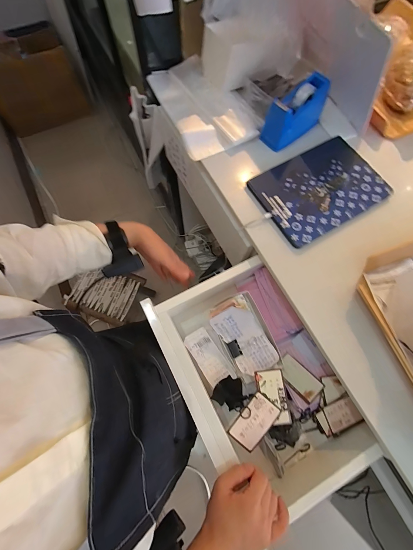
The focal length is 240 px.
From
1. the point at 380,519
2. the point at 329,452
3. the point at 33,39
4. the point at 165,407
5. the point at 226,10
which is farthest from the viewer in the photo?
the point at 33,39

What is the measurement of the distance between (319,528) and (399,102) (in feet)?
5.852

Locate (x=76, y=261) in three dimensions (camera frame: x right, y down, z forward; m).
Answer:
(-0.205, -0.022, 0.383)

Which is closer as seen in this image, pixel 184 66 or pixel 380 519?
pixel 184 66

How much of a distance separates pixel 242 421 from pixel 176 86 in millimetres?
707

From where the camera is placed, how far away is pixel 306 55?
53.5cm

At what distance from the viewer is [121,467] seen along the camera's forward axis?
195 millimetres

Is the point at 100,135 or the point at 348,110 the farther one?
the point at 100,135

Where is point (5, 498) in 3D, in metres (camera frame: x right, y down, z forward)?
(-0.111, 0.124, 0.135)

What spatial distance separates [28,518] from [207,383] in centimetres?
34.3

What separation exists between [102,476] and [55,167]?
80.32 inches

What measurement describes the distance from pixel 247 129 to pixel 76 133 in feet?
5.549

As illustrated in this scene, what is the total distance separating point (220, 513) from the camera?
33.0 cm

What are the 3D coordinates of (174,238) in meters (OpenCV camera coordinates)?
(-0.172, -0.200, 1.323)

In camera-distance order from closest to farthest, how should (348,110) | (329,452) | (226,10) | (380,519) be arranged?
(329,452)
(226,10)
(348,110)
(380,519)

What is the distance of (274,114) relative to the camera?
0.480 meters

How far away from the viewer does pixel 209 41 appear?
0.505 m

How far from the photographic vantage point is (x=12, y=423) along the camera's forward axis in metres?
0.156

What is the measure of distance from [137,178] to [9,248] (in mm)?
1423

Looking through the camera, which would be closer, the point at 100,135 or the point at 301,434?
the point at 301,434

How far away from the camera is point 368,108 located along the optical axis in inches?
18.74

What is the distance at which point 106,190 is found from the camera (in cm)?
175.5

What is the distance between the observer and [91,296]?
106.9 cm
